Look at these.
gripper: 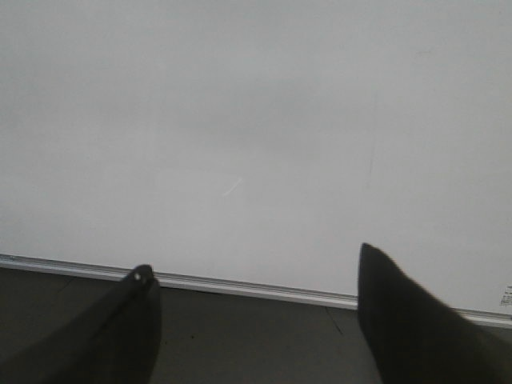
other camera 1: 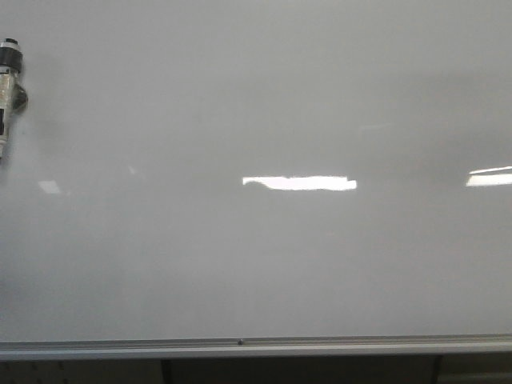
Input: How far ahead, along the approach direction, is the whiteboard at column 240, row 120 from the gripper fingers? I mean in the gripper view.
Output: roughly 8.7 inches
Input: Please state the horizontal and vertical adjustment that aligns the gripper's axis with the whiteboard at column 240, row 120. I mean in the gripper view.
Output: left: 0.6 inches, up: 0.2 inches
